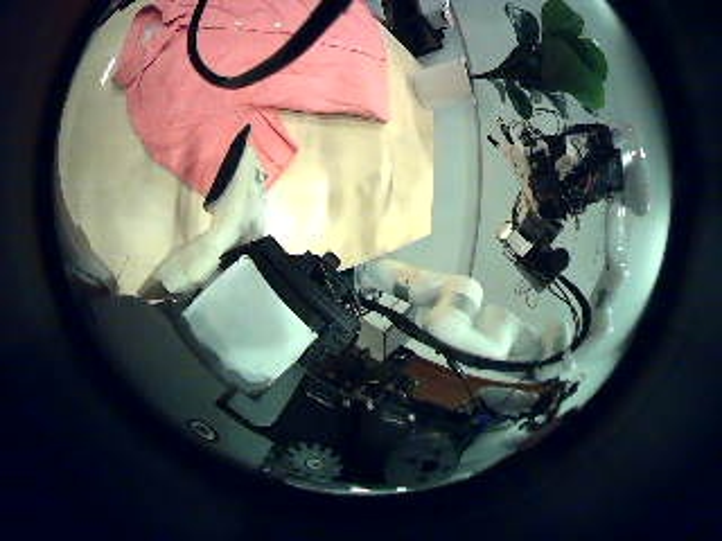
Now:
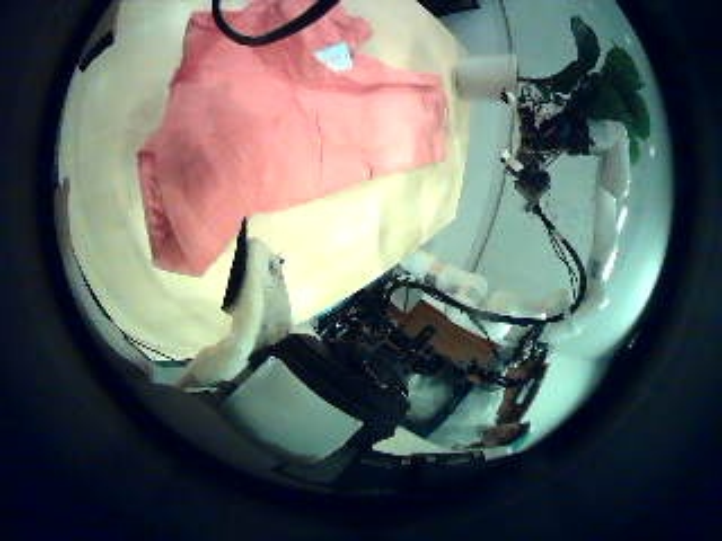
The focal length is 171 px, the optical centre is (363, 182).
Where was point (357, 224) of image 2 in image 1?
[292, 173]
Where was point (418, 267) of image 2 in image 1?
[385, 276]
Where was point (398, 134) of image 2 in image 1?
[345, 94]
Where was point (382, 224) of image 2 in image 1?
[327, 191]
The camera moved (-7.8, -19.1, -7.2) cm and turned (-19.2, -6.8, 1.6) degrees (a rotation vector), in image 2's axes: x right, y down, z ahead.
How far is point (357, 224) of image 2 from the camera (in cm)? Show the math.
Same point in image 1: (292, 173)
Lens distortion: small
Corrected for the turn = (292, 173) rotated by (19.2, 6.8, -1.6) degrees = (310, 116)
Disparity in y = 116 - 224 = -108 px
Pixels from centre = 116 - 182 = -66 px
Depth = (focal length * move down - pixels from centre * move ahead) / disparity = (171 * (-19.1) - (-66) * (-7.2)) / (-108) = (-3266.1 - 475.2) / (-108) = -3741.3 / (-108) = 34.6 cm
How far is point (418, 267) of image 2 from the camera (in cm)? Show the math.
Same point in image 1: (385, 276)
Lens distortion: too large to triangulate
Estimated depth ~ 52.9 cm
